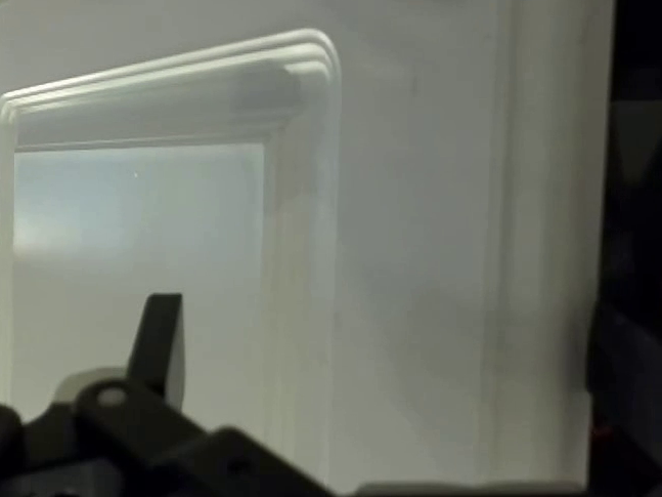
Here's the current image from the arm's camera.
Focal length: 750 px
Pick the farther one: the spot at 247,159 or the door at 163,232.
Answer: door at 163,232
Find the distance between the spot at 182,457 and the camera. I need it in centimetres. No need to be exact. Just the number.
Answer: 9
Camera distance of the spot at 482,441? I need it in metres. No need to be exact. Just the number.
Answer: 0.17
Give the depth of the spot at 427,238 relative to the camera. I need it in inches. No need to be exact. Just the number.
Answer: 7
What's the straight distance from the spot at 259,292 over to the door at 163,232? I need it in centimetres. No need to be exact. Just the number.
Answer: 6
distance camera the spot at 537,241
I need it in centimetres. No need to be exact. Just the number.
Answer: 16
